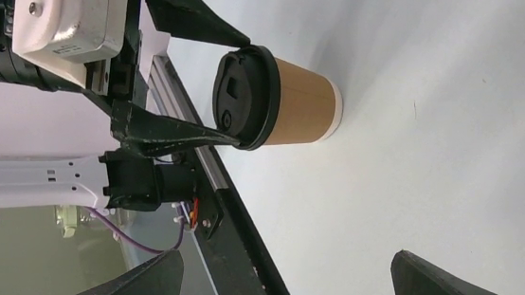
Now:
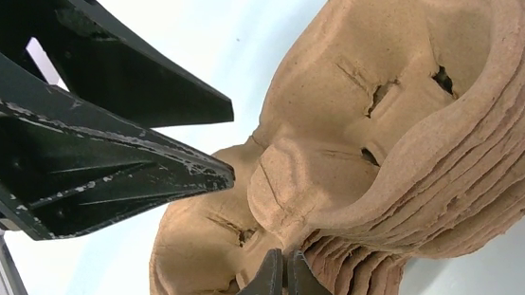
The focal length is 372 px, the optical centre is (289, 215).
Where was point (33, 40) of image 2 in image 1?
out of view
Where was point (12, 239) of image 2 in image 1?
[178, 51]
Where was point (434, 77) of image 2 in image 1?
out of view
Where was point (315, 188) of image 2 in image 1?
out of view
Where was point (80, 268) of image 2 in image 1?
hidden
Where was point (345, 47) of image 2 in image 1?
out of view
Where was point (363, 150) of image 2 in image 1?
out of view
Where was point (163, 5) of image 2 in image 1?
out of view
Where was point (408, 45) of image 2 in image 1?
out of view
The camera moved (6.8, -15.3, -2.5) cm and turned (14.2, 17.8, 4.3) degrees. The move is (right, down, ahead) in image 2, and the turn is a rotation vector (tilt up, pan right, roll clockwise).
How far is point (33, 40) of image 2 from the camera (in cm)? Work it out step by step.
Same point in image 1: out of view, so can't triangulate
Estimated depth ≈ 17.1 cm
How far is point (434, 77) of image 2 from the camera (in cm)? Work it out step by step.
Same point in image 1: out of view, so can't triangulate
Estimated depth ≈ 16.7 cm
